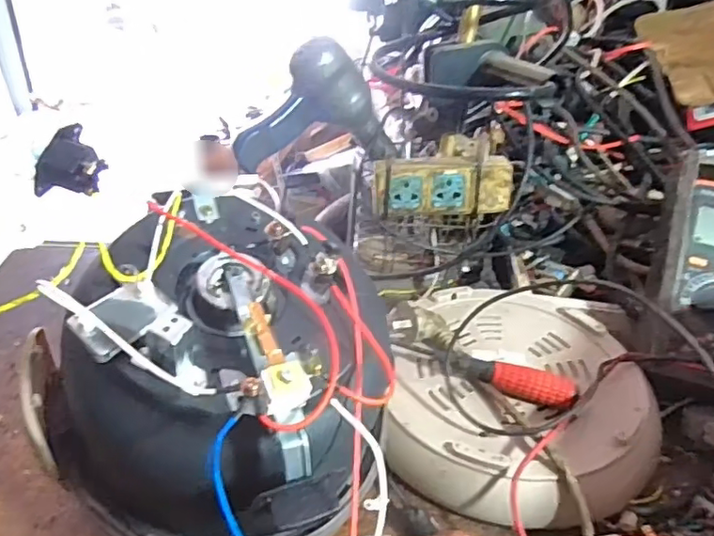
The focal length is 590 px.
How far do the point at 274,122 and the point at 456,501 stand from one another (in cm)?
37.0

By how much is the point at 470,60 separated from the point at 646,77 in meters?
0.272

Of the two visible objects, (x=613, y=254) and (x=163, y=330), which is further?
(x=613, y=254)

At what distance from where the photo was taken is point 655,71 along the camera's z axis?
2.452 feet

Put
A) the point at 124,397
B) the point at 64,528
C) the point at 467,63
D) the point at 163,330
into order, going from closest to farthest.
the point at 163,330
the point at 124,397
the point at 64,528
the point at 467,63

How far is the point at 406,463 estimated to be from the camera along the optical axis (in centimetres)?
43.0

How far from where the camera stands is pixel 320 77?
57.5 centimetres

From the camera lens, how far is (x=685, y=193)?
0.554 meters

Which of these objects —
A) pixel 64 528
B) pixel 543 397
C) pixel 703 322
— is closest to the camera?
pixel 64 528

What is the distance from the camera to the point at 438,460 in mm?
424

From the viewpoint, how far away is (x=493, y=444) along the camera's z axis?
1.428 feet

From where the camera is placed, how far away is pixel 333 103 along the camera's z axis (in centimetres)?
59.4

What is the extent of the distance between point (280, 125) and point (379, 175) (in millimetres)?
112

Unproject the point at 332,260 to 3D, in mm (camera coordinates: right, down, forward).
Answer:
(-15, -4, 321)

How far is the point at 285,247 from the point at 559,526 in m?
0.251

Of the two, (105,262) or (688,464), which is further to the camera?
(688,464)

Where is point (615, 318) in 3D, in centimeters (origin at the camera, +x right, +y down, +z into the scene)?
(22.6, 4.4, 56.7)

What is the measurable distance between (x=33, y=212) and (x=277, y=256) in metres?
2.341

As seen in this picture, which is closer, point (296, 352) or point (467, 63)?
point (296, 352)

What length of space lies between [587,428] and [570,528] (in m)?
0.076

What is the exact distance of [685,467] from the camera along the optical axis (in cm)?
48.4

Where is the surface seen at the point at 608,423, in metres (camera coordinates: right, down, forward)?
(0.172, 0.108, 0.446)

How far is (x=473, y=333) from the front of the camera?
0.525m
